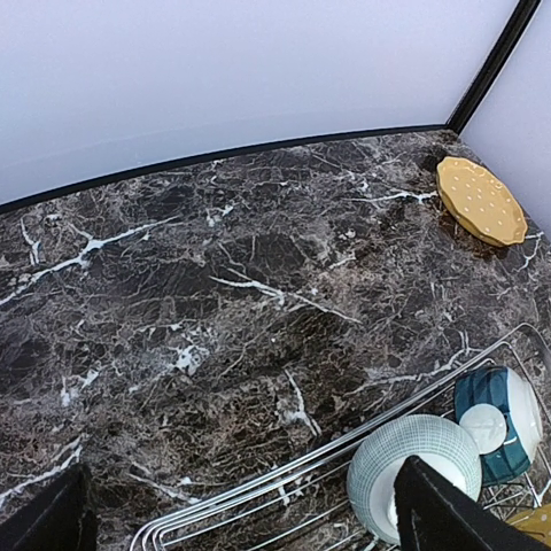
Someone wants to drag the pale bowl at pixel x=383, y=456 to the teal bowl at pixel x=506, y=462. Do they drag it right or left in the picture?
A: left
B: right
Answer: B
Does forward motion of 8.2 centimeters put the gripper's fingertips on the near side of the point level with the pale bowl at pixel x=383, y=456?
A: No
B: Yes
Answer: B
